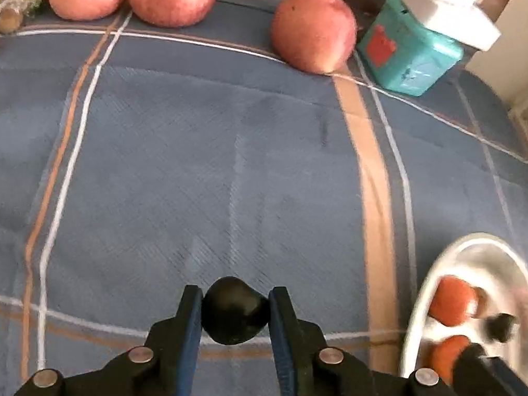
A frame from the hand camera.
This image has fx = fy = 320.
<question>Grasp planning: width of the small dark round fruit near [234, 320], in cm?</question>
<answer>Best guess: 2.4 centimetres.</answer>
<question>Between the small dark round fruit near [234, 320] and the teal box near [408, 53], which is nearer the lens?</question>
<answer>The small dark round fruit, it seems.</answer>
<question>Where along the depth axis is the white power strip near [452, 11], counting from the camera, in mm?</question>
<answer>Its depth is about 188 millimetres.</answer>
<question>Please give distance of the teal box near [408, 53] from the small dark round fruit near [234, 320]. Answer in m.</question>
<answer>Estimated: 0.276 metres.</answer>
